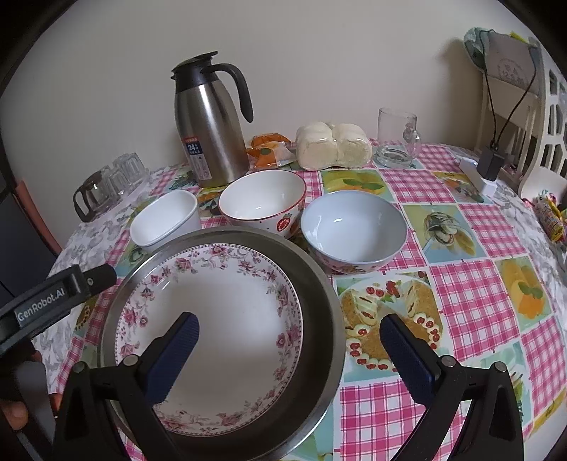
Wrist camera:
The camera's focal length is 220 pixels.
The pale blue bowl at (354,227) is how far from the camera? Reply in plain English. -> The camera is 25.9 centimetres from the pale blue bowl at (354,227).
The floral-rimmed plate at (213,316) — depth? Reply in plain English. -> I'd estimate 19.6 centimetres.
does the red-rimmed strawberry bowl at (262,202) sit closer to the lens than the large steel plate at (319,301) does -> no
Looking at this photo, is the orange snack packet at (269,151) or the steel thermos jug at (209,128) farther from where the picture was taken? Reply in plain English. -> The orange snack packet is farther.
